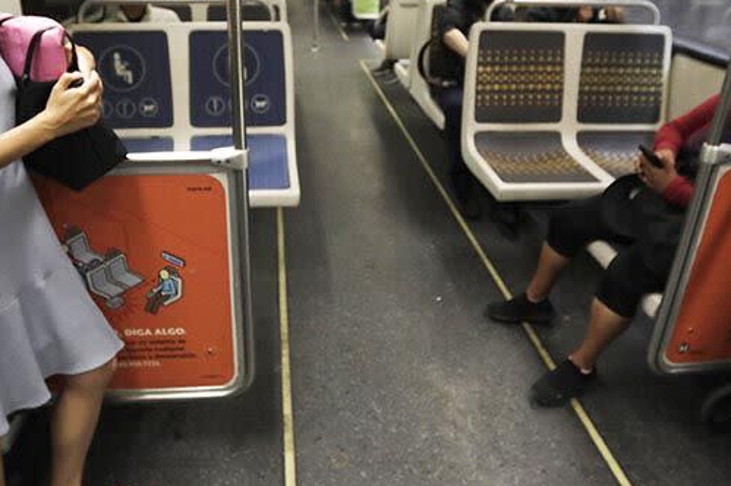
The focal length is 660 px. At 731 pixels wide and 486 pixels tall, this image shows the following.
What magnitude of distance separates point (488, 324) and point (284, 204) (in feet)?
3.62

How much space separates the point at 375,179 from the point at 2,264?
3.34 metres

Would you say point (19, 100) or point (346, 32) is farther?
point (346, 32)

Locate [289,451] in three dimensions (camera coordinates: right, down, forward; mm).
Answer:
(-263, 704, 2299)

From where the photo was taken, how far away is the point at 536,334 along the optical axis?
2.99m

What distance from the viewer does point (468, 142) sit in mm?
3382

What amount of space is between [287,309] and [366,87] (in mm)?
4394

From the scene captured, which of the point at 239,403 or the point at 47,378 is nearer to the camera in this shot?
the point at 47,378

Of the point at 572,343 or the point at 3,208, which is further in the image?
the point at 572,343

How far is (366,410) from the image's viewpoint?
98.5 inches

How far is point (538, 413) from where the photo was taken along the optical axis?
2536 millimetres

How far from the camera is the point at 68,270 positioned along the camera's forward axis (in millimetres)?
1584

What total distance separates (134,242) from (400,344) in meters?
1.44

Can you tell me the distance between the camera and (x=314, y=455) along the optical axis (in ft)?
7.51

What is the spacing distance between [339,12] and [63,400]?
1113cm

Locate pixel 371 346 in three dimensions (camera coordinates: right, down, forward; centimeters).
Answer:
(2, 43, 286)

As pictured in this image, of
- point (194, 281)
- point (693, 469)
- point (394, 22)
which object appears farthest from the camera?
point (394, 22)

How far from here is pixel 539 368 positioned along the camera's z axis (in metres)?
2.78

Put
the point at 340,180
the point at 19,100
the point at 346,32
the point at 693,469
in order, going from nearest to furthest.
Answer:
1. the point at 19,100
2. the point at 693,469
3. the point at 340,180
4. the point at 346,32

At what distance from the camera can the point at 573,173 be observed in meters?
3.14

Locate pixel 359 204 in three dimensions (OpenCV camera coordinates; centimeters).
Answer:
(-4, -25, 419)

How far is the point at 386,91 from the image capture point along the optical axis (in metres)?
6.84

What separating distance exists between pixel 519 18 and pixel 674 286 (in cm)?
277
